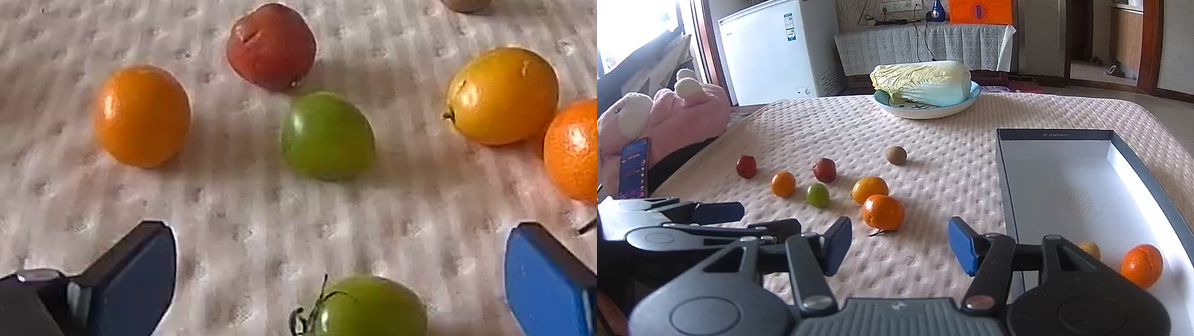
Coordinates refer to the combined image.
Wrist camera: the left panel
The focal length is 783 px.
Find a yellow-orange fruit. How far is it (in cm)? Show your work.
Position in the image: (502, 94)
Opposite edges: (446, 97), (559, 97)
Size in the image = 559 − 446 = 113 px
Actual size ≈ 3.8 cm
Distance from the camera = focal length × actual size / size in the image = 783 × 3.8 / 113 = 26.3 cm
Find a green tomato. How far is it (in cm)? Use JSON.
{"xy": [366, 329], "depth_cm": 17.3}
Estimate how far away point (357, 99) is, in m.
0.278
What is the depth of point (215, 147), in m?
0.254
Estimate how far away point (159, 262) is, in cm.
13.1
